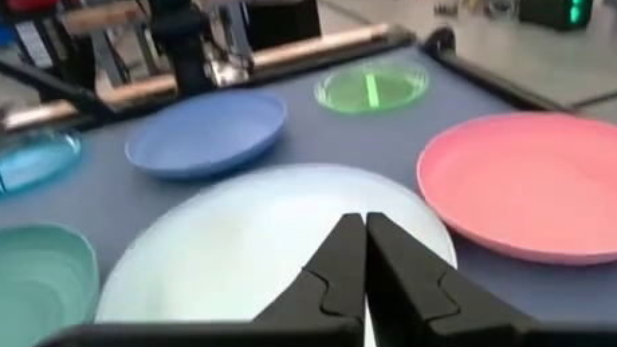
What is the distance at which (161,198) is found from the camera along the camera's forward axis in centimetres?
46.6

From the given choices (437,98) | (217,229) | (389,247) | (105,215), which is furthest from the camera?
(437,98)

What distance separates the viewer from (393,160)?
0.450 metres

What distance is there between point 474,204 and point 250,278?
0.644ft

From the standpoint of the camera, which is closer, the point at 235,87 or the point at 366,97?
the point at 366,97

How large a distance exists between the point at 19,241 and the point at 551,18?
360.9 centimetres

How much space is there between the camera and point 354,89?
0.619 meters

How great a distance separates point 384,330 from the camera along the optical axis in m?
0.084

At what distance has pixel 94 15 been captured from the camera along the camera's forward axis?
5.535ft

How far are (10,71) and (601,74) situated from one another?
9.305 feet

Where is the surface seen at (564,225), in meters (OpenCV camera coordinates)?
(0.196, 0.040, 0.328)

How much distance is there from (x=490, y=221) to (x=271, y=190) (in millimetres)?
197

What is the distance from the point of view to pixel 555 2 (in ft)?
10.001

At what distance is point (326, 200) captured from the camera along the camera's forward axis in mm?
399

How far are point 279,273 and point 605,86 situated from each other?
2670 mm

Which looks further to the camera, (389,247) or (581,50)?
(581,50)

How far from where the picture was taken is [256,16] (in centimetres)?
213.2

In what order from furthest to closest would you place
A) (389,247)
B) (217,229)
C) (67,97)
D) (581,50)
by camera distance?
(581,50) → (67,97) → (217,229) → (389,247)

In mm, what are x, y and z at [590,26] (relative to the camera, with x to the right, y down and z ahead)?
(2056, -1075, 3089)

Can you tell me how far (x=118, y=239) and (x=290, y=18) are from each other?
186.3 cm

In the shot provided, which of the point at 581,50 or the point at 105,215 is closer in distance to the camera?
the point at 105,215

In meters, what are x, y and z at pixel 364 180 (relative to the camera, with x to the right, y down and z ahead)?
(0.052, 0.006, 0.409)

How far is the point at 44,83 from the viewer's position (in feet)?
2.109
